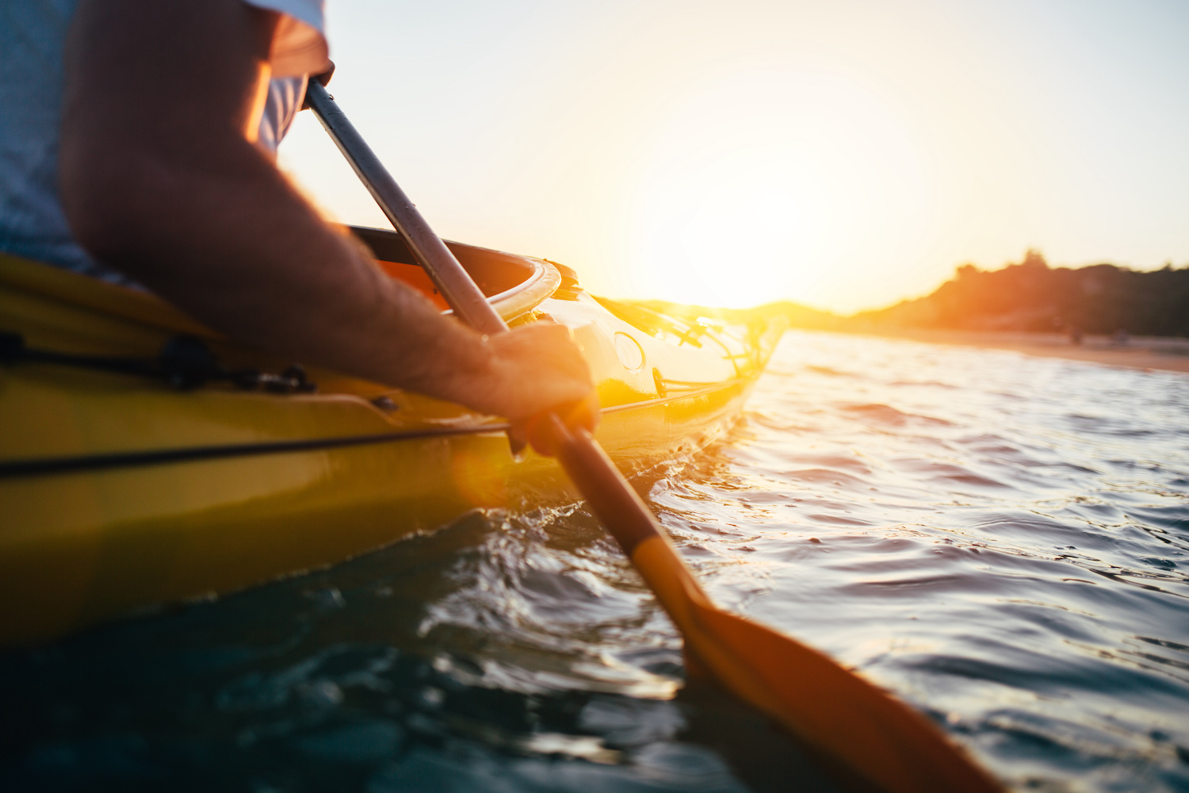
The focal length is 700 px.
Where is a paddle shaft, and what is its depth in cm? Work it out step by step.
Position in the image: (484, 320)
Opposite edges: (309, 85), (666, 605)
Size in the image = √((666 − 309)² + (605 − 85)²) = 631 px
Real size ≈ 72.0 cm
Distance from the camera = focal length × real size / size in the image = 700 × 72.0 / 631 = 79.9 cm
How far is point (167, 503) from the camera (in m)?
0.550
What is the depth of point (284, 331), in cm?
53.5
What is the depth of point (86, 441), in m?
0.515
